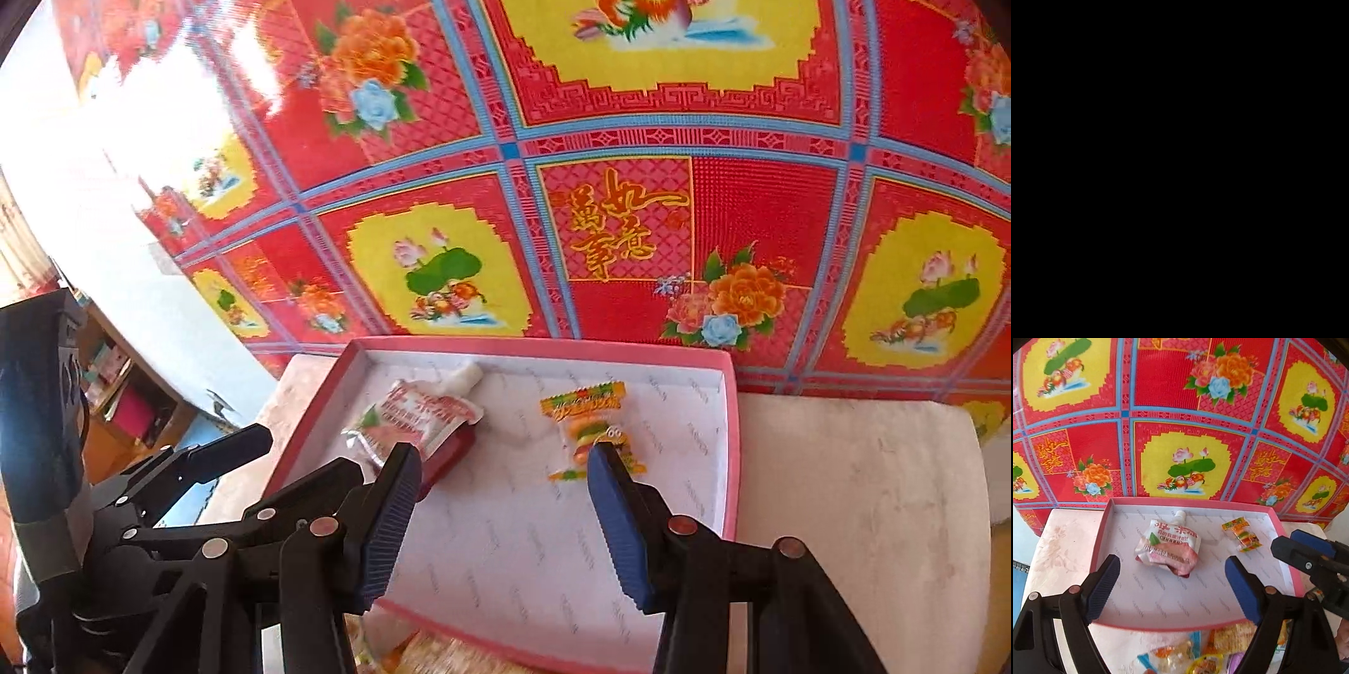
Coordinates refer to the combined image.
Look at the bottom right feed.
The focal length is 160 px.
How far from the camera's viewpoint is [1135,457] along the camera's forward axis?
0.18 m

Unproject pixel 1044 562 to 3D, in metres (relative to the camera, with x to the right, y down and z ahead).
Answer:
(-0.193, 0.079, 0.151)

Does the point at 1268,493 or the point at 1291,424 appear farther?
the point at 1268,493

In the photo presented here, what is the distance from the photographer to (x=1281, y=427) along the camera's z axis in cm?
15.2

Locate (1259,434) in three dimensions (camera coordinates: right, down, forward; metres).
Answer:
(0.098, -0.088, 0.163)

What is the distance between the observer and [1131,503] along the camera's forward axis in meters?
0.23

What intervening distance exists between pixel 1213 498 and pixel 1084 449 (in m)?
0.20

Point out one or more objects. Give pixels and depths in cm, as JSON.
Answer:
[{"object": "pale marble tabletop", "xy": [1059, 553], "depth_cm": 17.0}, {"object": "pink-and-white jelly pouch", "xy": [1170, 547], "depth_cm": 17.7}, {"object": "small orange candy packet", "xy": [1242, 536], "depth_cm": 21.9}, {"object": "pink-rimmed tray", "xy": [1102, 535], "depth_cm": 18.4}]

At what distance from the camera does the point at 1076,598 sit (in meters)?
0.06

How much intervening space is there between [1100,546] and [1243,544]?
194 mm

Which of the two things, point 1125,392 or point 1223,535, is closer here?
point 1125,392

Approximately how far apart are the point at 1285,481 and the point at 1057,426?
332mm

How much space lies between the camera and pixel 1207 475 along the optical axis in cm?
20.9

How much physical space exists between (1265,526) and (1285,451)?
0.14m

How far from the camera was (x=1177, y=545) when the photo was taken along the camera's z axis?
0.18 meters

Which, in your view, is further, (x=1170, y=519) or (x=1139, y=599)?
(x=1170, y=519)

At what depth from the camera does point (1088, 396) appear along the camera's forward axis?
0.368 ft

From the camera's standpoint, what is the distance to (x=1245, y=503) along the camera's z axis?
0.824 feet
